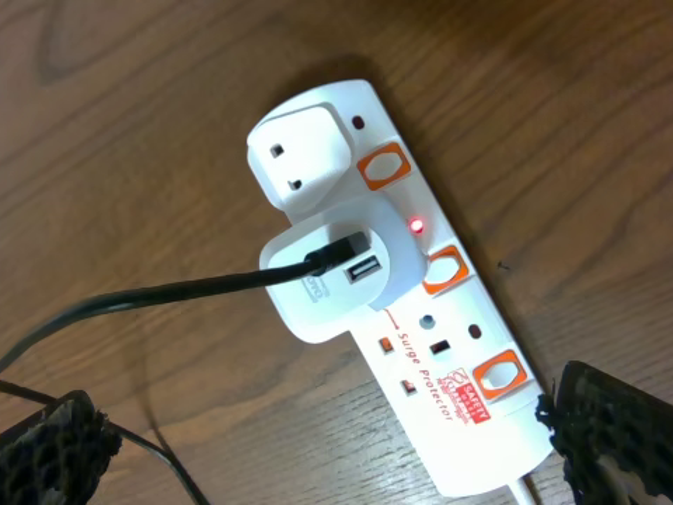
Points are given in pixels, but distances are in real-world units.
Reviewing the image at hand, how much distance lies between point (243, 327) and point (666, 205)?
8.56 inches

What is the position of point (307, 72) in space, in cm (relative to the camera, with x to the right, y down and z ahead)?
(-1.5, -9.4, 23.6)

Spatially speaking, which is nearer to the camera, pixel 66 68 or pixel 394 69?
pixel 394 69

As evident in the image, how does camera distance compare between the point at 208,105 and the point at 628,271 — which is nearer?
the point at 628,271

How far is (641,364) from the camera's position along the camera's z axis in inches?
8.50

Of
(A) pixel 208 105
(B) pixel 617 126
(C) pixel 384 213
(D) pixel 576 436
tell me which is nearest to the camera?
(D) pixel 576 436

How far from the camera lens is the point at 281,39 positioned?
0.24m

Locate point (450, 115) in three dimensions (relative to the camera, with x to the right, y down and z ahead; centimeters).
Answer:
(5.5, -6.6, 22.2)

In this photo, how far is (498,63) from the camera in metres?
0.21

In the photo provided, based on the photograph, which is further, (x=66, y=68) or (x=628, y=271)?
(x=66, y=68)

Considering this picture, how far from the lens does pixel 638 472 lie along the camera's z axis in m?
0.07

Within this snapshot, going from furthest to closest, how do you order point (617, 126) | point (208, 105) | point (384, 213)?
point (208, 105)
point (617, 126)
point (384, 213)

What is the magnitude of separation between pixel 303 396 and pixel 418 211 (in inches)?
5.00

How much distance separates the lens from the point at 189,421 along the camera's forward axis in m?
0.28

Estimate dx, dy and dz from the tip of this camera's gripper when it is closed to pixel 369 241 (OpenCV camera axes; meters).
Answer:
(0.018, -0.038, 0.083)

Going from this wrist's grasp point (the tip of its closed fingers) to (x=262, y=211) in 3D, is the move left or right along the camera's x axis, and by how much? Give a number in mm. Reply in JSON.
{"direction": "left", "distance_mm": 36}

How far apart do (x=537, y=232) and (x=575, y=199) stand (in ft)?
0.07

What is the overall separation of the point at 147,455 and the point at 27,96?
0.818 feet

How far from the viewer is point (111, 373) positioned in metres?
0.29

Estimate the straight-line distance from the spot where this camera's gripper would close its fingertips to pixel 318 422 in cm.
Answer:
17.8

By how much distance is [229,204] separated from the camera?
25.7cm

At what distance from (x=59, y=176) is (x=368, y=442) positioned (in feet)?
0.83

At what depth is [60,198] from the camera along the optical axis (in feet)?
0.94

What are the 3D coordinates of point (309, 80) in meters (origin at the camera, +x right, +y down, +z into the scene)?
(-0.015, -0.090, 0.236)

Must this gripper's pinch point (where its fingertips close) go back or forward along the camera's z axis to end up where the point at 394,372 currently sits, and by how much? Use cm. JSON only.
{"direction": "forward", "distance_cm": 12.3}

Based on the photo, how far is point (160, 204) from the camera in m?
0.27

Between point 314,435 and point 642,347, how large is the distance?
17.2cm
